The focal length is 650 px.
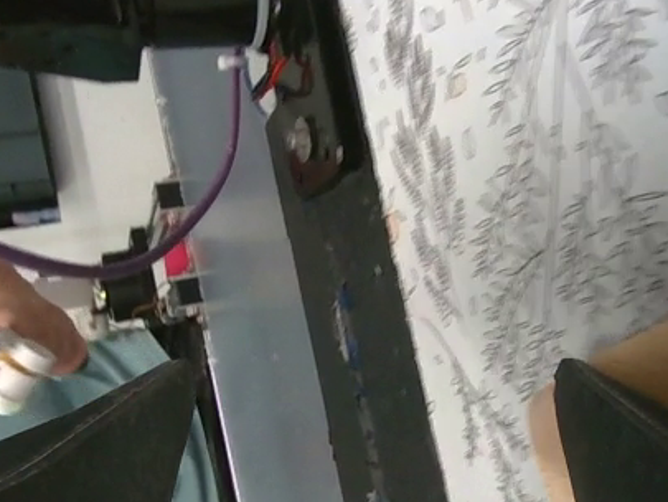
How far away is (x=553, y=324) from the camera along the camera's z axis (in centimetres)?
15.7

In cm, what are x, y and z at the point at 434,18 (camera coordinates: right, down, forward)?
(2.9, -6.6, 18.8)

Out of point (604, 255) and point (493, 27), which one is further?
point (493, 27)

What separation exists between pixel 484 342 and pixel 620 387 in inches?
2.89

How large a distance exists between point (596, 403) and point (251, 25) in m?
0.227

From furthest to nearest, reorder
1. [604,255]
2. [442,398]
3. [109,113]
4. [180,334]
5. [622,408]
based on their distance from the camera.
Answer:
[109,113] → [180,334] → [442,398] → [604,255] → [622,408]

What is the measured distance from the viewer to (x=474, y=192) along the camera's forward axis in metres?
0.182

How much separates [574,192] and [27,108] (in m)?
2.174

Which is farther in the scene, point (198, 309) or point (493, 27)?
point (198, 309)

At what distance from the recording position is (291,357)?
1.313 feet

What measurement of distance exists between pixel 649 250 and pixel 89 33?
0.209m

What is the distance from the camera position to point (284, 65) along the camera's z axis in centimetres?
29.5

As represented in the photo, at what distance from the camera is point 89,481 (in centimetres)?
9.6

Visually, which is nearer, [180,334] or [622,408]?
[622,408]

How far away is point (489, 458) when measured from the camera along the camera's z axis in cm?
19.5

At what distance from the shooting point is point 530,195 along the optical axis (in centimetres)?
15.9

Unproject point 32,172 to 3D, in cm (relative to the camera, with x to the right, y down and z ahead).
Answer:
(-91.1, -23.4, 203.6)

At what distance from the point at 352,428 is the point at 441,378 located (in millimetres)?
106

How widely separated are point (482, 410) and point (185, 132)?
1.642ft

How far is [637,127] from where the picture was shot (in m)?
0.124

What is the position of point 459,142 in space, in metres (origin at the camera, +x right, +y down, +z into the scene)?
(0.036, -0.031, 0.185)

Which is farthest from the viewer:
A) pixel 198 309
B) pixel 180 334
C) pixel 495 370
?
pixel 180 334

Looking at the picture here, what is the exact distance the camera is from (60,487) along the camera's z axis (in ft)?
0.287
